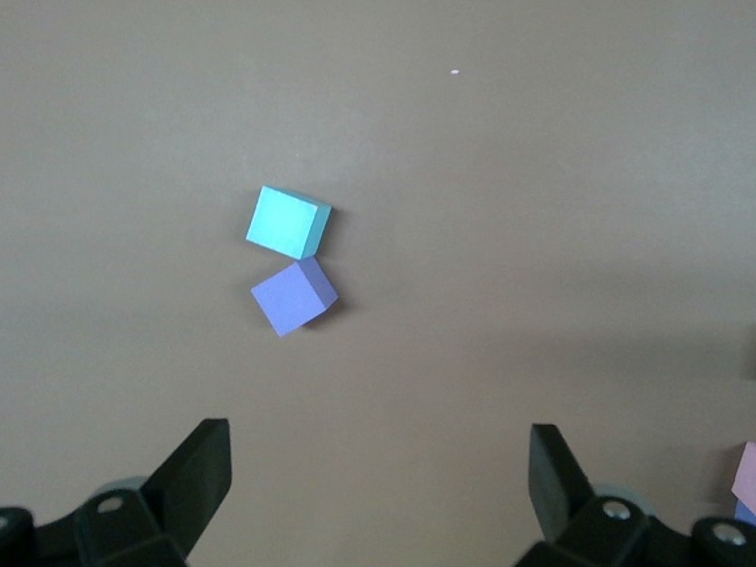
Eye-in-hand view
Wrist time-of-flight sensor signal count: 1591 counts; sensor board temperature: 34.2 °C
How far must the jaws travel forward to reach the level of the loose purple block at x=293, y=296?
36.5 cm
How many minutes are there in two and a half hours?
150 minutes
Estimate how far the loose purple block at x=293, y=296 sits to the left or right of the gripper tips.
Left 11.4 cm
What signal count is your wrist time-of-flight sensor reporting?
1591 counts
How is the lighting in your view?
The lighting is soft and somewhat dim, with faint shadows beside the blocks.
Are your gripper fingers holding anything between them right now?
No, nothing.
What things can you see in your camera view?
A cyan block, a purple-blue block, a pink block and a blue block partly in view at the right edge, and two black gripper fingers on a plain grey-brown surface.
